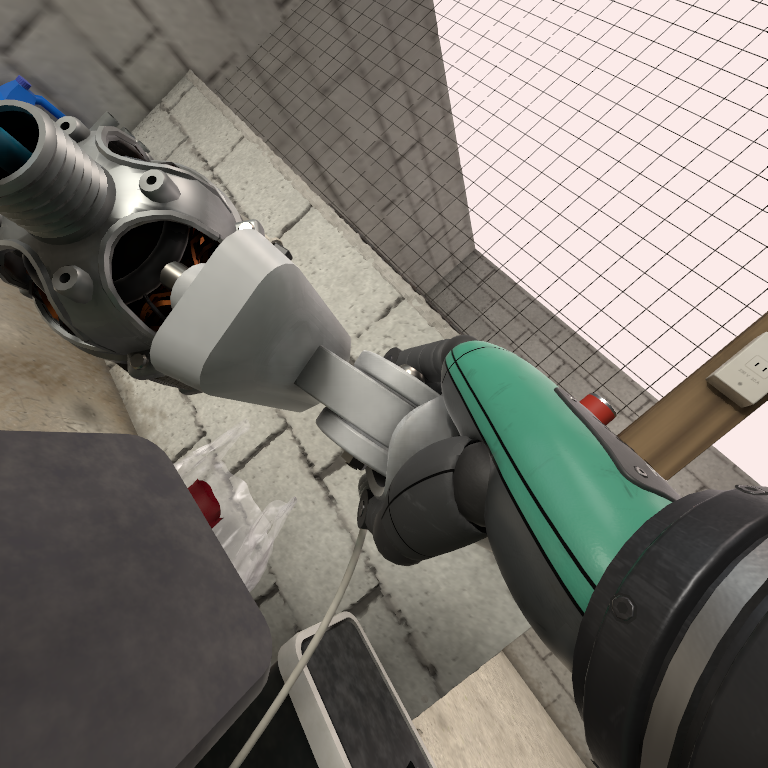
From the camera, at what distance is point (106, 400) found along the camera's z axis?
105.6cm

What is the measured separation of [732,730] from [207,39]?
198.5cm

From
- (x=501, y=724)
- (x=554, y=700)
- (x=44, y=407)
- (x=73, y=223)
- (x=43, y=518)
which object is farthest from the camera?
(x=554, y=700)

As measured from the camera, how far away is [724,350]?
26.48 inches

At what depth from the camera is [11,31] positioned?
1106mm

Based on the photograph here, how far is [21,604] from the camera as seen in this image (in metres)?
0.216

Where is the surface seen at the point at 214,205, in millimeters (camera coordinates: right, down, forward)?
(-63, -67, 141)

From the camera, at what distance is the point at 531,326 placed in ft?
10.709

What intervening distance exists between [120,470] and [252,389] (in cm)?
30.5

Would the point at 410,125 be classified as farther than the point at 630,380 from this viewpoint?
No

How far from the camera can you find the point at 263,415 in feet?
3.077

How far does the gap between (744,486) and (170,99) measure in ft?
6.303

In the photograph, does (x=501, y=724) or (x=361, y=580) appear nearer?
(x=361, y=580)

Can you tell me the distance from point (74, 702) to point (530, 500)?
0.277m

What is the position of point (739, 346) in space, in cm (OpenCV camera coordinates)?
(62.6, -6.6, 66.5)

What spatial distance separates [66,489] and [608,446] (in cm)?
36.0

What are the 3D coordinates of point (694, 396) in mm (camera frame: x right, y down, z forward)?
(550, 22, 668)

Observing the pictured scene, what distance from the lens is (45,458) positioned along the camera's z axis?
0.954 ft

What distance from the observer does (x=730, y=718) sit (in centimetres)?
4.3

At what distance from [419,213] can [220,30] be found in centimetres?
162.9

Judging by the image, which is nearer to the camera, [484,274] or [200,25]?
[200,25]

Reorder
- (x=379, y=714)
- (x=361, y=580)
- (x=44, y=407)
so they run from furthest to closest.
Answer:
(x=44, y=407) → (x=361, y=580) → (x=379, y=714)

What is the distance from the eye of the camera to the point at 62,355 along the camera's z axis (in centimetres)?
104.4
